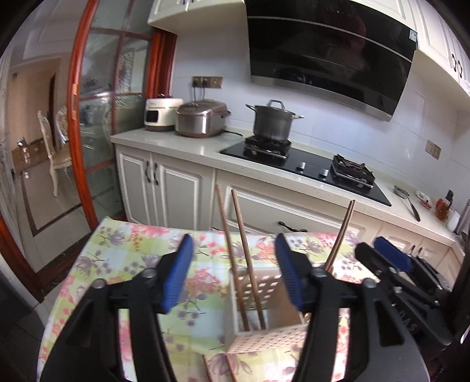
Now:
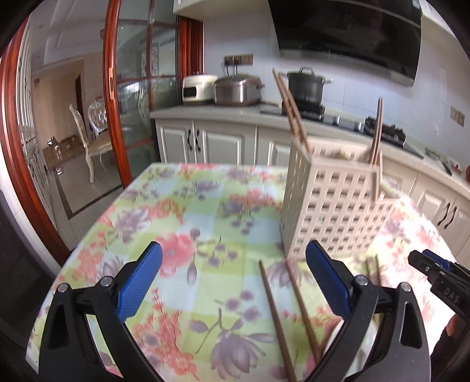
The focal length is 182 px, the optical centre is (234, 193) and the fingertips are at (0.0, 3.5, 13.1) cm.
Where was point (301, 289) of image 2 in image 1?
[237, 377]
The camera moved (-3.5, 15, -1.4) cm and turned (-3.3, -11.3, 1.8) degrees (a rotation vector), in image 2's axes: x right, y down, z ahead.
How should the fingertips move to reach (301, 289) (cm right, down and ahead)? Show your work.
In image 1: (237, 377)
Lens distortion: too large to triangulate
Depth by eye ≈ 19.3 cm
Right of the camera ≈ 8.4 cm
Down from the camera ≈ 12.0 cm
Offset = (right, down, depth) − fingertips = (8.4, 12.0, 19.3) − (0.0, 3.5, 13.1) = (8.4, 8.5, 6.2) cm
Between the fingers? no
